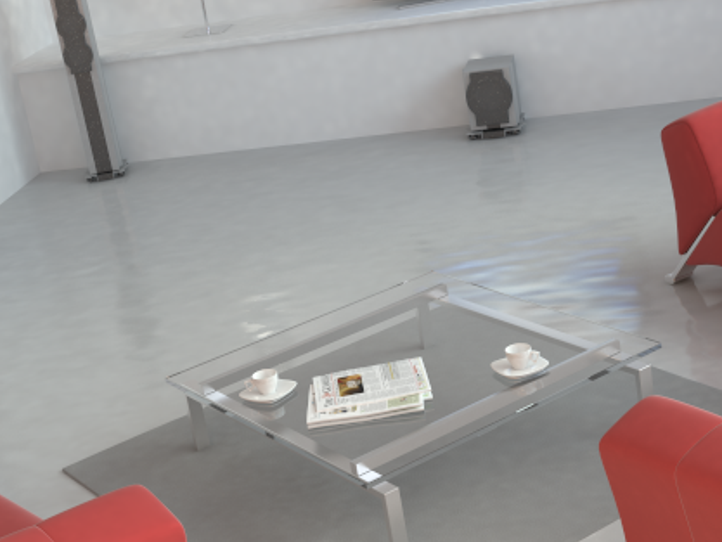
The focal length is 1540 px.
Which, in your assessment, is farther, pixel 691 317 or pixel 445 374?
pixel 691 317

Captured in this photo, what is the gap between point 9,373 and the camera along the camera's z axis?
6.10 meters

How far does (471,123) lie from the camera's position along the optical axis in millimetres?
8214

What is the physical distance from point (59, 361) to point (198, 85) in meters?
3.00

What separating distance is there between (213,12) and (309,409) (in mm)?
5158

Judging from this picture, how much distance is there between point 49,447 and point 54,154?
4000mm

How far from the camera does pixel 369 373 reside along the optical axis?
467cm

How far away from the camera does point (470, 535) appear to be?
169 inches

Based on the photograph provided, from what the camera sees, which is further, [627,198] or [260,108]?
[260,108]

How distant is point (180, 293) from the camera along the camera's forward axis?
21.8ft

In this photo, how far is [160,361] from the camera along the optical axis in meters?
5.95

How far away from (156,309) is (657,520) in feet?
11.7

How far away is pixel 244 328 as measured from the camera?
613cm

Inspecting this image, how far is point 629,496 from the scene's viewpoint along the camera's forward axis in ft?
11.0

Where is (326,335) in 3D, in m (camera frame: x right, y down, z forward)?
(-0.11, 0.21, 5.11)

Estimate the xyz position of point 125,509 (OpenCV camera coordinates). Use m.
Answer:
(-0.50, 0.51, 3.31)

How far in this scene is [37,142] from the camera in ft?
29.8

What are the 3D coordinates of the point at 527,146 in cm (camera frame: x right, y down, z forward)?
(86, -65, 795)

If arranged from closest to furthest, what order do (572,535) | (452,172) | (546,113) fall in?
(572,535) < (452,172) < (546,113)

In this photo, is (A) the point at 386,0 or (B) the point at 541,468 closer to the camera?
(B) the point at 541,468

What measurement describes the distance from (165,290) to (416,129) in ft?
7.83

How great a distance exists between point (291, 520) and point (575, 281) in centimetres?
193

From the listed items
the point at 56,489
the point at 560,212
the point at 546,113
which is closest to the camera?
the point at 56,489
